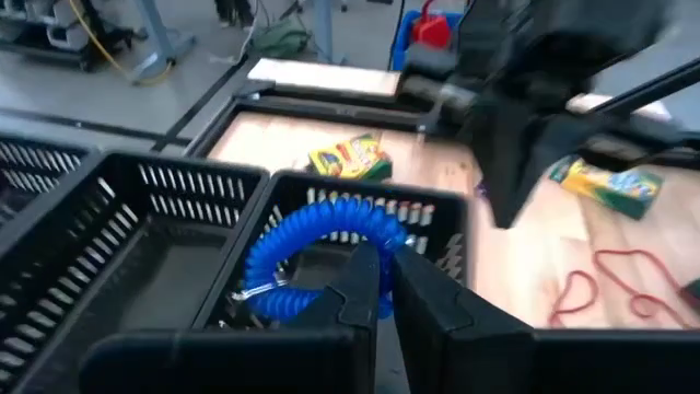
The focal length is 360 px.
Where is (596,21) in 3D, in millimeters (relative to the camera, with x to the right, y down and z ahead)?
(126, -92, 181)

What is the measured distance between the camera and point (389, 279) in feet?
0.316

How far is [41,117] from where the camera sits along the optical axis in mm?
2027

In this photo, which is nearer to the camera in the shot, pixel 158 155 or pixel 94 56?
pixel 158 155

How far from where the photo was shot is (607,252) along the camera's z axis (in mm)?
412

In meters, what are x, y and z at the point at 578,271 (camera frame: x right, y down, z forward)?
(0.252, 0.080, 0.394)

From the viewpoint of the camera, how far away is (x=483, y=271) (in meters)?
0.396

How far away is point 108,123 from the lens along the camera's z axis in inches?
78.39

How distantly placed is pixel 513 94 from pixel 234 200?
0.191 m

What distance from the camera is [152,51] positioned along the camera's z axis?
252.7cm

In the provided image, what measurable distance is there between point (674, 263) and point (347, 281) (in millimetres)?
494

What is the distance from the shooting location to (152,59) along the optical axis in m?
2.375

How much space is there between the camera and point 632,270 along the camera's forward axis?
396mm

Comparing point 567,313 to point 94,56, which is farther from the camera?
point 94,56

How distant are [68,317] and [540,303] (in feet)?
1.318

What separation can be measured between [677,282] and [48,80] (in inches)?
124.49

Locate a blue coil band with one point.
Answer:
(317,236)

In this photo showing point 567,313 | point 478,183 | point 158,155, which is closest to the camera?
point 158,155
